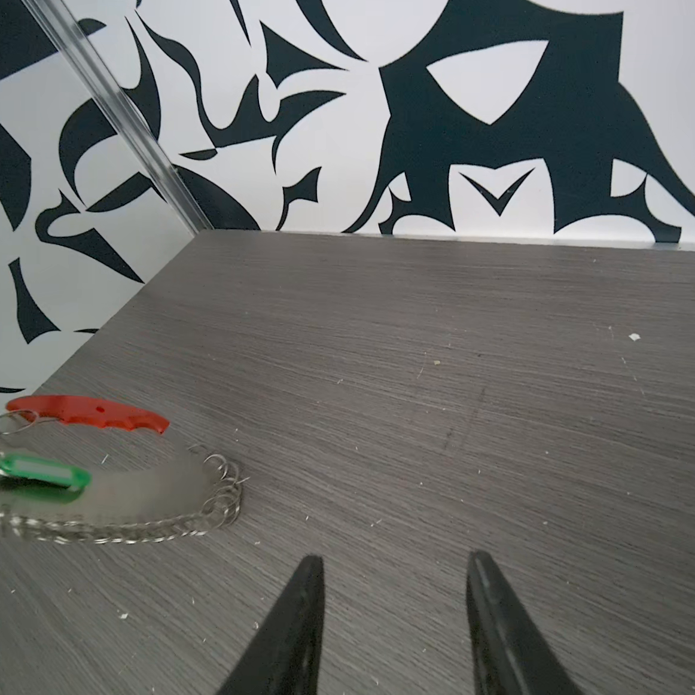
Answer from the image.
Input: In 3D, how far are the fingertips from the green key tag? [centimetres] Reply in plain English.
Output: The green key tag is 25.7 cm away.
